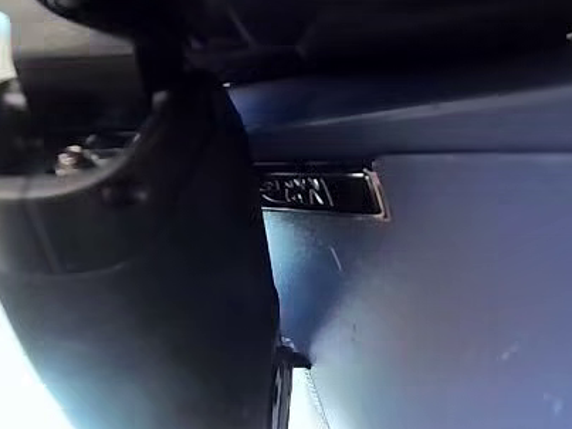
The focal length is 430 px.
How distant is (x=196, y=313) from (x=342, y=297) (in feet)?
0.125

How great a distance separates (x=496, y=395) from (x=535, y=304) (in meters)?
0.026

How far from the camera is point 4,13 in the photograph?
57 millimetres

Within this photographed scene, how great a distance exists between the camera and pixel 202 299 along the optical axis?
63mm

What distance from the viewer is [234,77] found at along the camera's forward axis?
0.073 metres

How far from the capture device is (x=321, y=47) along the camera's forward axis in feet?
0.192

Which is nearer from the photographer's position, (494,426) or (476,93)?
(476,93)

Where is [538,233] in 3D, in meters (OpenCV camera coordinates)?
(0.035, 0.003, 0.057)

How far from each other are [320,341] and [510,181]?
0.219ft

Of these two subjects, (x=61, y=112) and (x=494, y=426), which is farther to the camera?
(x=494, y=426)

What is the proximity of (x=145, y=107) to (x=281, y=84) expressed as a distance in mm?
30

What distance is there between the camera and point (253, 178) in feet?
0.237

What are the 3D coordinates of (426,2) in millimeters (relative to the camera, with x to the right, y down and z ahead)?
(18, -27, 51)

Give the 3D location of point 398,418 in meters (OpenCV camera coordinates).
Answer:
(0.027, 0.049, 0.105)

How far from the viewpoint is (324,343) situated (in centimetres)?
10.7

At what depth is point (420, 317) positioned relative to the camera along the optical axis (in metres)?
0.080

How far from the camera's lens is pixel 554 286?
0.195 ft

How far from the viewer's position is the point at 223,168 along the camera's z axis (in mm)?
63

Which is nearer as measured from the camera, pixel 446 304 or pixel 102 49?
pixel 102 49

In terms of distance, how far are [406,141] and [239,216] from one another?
2.8cm

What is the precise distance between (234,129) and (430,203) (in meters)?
0.032
